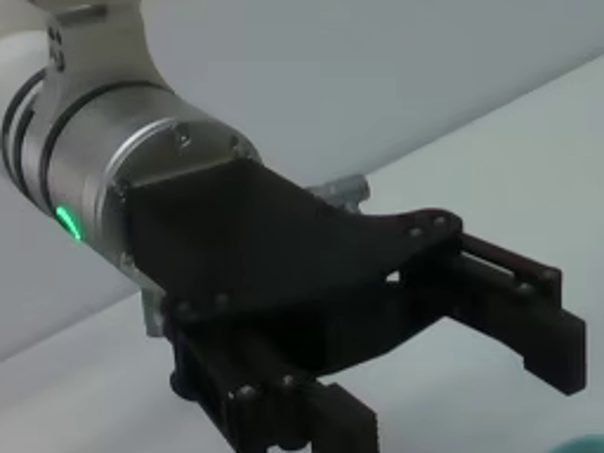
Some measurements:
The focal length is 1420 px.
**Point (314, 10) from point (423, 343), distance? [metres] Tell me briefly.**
As the crow flies, point (314, 10) to point (423, 343) is 0.317 m.

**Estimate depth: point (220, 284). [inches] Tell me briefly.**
Point (220, 284) lies at roughly 15.6 in from the camera.

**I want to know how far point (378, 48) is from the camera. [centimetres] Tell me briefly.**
Seen from the camera, point (378, 48) lies at a depth of 90.1 cm.

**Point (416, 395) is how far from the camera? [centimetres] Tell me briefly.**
Measured from the camera, point (416, 395) is 59.0 cm away.

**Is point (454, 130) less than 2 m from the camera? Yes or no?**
yes

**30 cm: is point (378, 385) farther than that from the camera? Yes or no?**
yes

